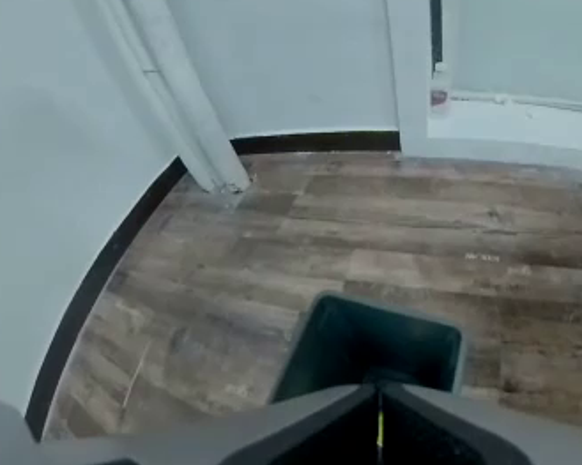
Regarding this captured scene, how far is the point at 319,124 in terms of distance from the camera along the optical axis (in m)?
0.96

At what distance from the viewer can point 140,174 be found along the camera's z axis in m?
1.18

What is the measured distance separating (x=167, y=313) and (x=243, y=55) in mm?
842

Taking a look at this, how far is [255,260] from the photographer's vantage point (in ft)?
2.60

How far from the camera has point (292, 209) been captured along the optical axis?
0.88 meters

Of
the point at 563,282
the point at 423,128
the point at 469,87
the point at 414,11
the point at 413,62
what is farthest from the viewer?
the point at 469,87

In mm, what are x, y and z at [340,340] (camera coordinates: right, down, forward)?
(64, 152, 358)

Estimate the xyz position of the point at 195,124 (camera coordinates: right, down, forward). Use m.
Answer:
(-0.313, -0.338, 0.865)

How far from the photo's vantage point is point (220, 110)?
110.3 centimetres

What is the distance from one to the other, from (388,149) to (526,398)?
85.0 cm

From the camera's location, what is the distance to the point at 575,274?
38.2 cm

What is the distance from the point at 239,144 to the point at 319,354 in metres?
1.05

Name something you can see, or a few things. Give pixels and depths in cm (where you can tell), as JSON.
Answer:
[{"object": "wooden floor", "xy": [547, 244], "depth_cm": 45.8}, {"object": "bin", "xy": [370, 343]}]

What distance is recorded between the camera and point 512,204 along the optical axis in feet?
1.88

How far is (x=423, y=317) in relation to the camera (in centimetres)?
23.8

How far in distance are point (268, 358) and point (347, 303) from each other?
0.38 metres

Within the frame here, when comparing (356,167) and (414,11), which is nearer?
(414,11)

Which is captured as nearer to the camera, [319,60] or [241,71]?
[319,60]
